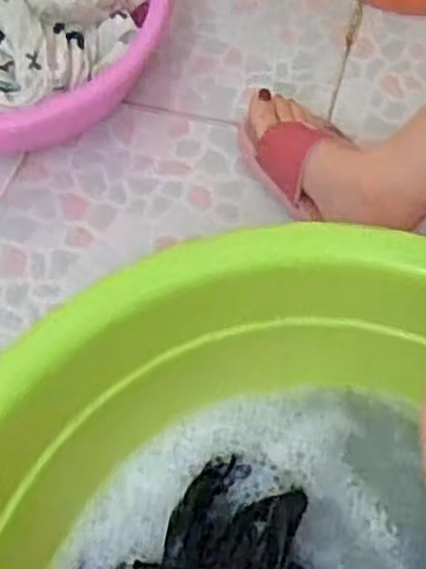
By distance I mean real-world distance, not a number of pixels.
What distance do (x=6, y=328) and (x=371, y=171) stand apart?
34.4 cm

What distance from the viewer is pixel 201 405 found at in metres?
0.613

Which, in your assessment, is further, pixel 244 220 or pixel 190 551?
pixel 244 220

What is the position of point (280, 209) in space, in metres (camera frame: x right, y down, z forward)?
(0.065, -0.073, 0.754)

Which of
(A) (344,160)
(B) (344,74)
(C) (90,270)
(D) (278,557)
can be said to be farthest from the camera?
(B) (344,74)

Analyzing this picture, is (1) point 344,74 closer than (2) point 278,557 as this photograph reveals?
No

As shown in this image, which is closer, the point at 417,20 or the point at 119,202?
the point at 119,202

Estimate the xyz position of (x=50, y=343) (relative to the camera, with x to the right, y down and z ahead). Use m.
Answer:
(-0.098, 0.033, 0.505)

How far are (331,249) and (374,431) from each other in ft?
0.535

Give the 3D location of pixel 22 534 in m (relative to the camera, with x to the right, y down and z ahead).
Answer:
(-0.127, 0.165, 0.591)

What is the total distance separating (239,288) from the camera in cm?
53.6

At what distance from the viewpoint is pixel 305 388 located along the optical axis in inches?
24.18

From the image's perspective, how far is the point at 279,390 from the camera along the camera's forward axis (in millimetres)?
613

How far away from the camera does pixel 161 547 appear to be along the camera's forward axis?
23.06 inches

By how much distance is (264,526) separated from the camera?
0.577 metres

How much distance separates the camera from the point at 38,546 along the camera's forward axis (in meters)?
0.595

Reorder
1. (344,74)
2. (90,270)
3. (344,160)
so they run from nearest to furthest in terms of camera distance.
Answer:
1. (344,160)
2. (90,270)
3. (344,74)

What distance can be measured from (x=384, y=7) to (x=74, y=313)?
1.843 feet

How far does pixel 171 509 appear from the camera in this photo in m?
0.595

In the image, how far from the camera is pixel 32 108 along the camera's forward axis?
0.725m

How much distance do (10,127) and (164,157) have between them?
15.2cm

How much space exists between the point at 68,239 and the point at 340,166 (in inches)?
10.50

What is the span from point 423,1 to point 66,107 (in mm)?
421
